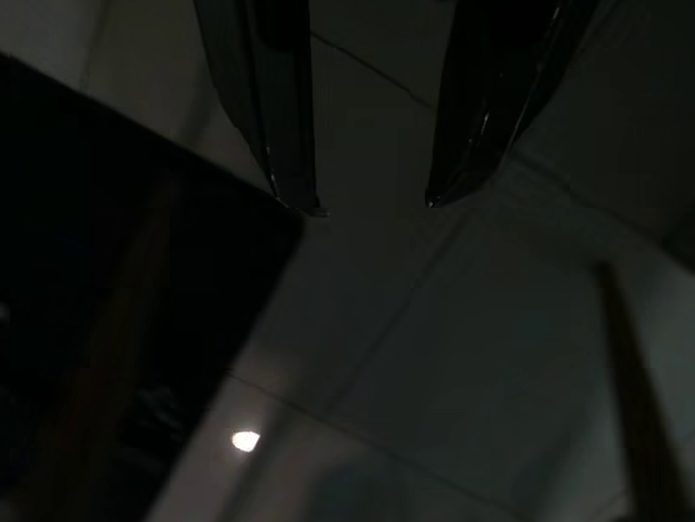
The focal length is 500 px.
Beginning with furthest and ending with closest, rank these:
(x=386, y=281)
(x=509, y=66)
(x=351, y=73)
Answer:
(x=386, y=281) → (x=351, y=73) → (x=509, y=66)

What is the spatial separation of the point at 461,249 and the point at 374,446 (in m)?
0.44

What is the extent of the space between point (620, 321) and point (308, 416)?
1.847 feet

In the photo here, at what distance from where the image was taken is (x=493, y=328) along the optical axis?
872 millimetres

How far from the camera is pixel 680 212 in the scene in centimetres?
82.2

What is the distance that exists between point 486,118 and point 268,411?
948 millimetres

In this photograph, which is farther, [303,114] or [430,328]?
[430,328]

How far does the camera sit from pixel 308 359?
36.01 inches

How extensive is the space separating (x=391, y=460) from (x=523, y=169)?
23.86 inches

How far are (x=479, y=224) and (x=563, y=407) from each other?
387 mm

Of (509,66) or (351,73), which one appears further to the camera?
(351,73)

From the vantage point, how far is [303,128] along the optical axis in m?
0.08

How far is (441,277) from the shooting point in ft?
2.77

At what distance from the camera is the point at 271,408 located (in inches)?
37.73

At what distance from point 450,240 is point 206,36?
2.524 ft

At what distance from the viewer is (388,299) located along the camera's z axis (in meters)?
0.86

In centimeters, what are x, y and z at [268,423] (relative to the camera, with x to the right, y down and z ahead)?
(-15.4, 31.7, 97.7)

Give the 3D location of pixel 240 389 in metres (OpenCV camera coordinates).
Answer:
(-0.200, 0.242, 0.943)

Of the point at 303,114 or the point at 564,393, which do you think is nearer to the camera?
the point at 303,114

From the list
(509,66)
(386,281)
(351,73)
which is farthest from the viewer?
(386,281)

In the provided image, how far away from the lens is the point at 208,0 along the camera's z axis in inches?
2.60

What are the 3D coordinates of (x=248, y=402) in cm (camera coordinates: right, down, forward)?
(-18.8, 26.8, 95.2)

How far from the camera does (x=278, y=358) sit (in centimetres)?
91.2
